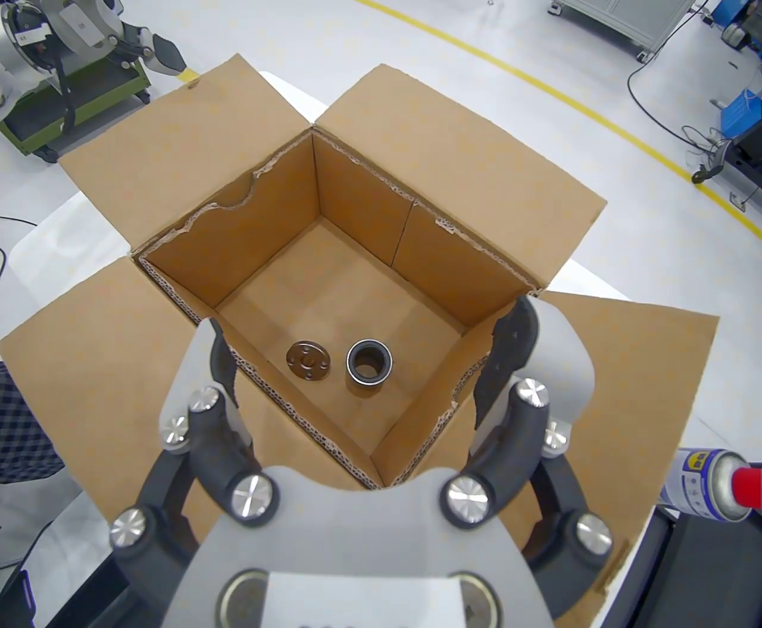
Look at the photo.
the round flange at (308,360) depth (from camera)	35.4 centimetres.
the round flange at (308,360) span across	5.5 centimetres.
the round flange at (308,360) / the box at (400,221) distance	20.4 centimetres.
